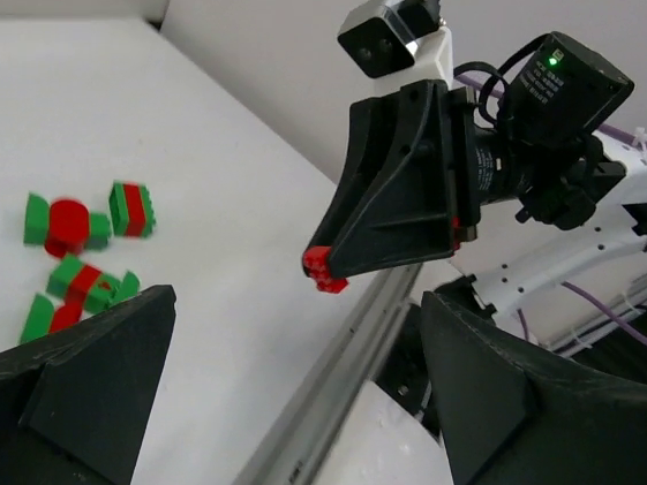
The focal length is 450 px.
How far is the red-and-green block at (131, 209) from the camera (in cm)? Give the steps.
Physical size ≈ 4.9 cm
Endpoints: (110, 209), (152, 209)
Size in pixels = 152 − 110 = 42 px
Distance = focal length × physical size / size in pixels = 450 × 4.9 / 42 = 52.5 cm
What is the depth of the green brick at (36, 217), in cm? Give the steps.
Physical size ≈ 5.3 cm
Endpoints: (36, 195), (36, 244)
Size in pixels = 244 − 195 = 49 px
Distance = focal length × physical size / size in pixels = 450 × 5.3 / 49 = 48.7 cm
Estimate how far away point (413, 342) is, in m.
0.664
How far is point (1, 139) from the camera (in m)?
0.536
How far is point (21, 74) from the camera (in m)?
0.626
